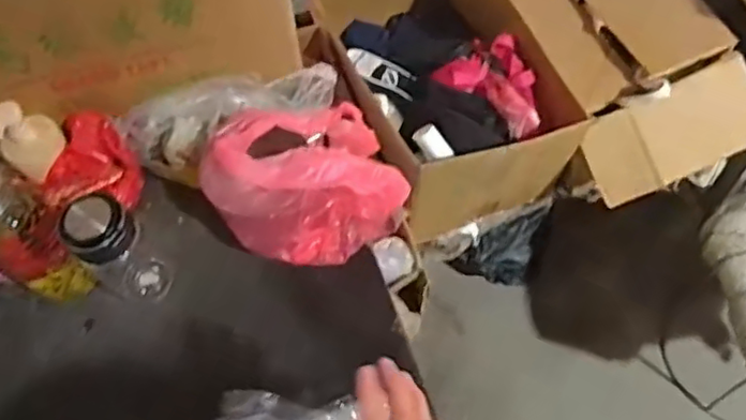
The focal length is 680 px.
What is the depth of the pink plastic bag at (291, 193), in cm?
83.3
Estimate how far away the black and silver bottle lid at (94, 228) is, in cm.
71.9
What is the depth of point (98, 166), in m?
0.840
